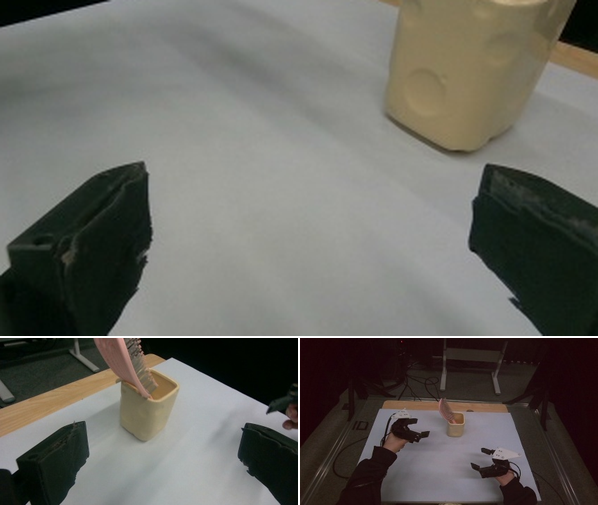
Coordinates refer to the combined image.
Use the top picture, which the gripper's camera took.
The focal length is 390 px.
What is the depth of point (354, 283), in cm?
20.6
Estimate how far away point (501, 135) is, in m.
0.29
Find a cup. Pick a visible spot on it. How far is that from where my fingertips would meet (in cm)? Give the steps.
Where the fingertips would meet: pixel (301, 185), depth ≈ 11.2 cm
Cup: pixel (473, 65), depth ≈ 22.5 cm
Forward = object depth - fingertip depth = 22.5 - 11.2 = 11.3 cm
Right of the fingertips ≈ 11.0 cm
Down from the fingertips ≈ -6.3 cm
Total distance = √(forward² + right² + down²) = √(11.3² + 11.0² + (-6.3)²) = 17.0 cm
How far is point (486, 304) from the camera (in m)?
0.19
